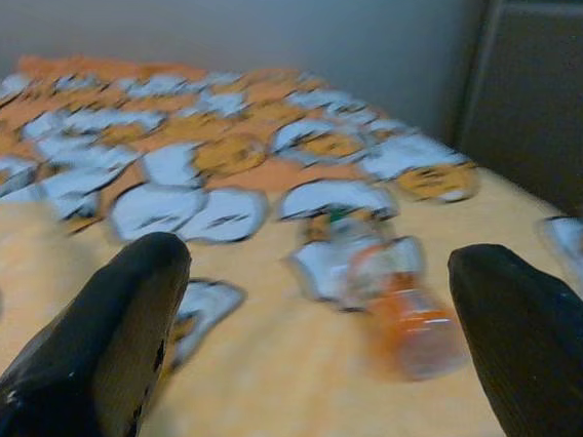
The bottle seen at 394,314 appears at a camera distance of 0.289m.
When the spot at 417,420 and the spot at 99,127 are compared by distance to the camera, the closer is the spot at 417,420.
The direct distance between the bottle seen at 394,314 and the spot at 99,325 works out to 0.253m.
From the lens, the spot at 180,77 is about 1.039m away.
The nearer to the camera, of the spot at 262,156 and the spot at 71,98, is the spot at 262,156.
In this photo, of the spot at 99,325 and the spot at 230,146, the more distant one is the spot at 230,146.
